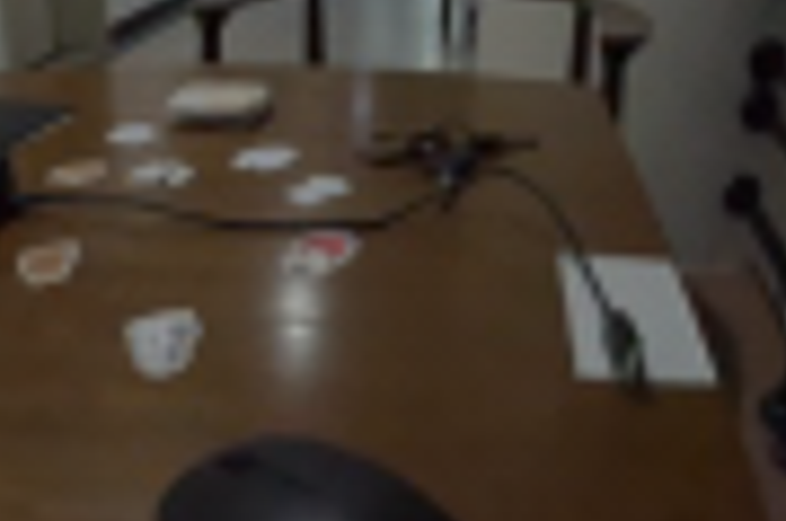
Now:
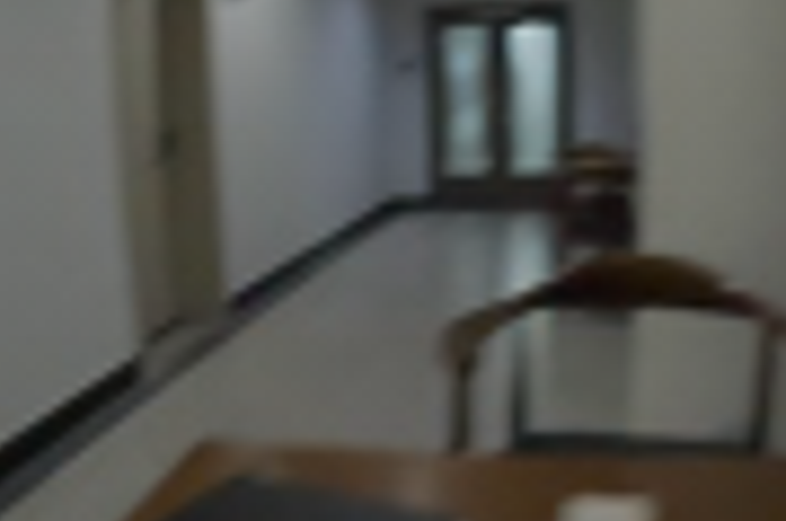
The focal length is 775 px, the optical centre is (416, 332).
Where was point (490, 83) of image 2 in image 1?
out of view
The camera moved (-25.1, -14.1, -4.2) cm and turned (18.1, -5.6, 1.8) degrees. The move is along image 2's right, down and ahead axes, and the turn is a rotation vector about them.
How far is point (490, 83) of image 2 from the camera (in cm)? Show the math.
Same point in image 1: out of view, so can't triangulate
Depth ≈ 675.2 cm
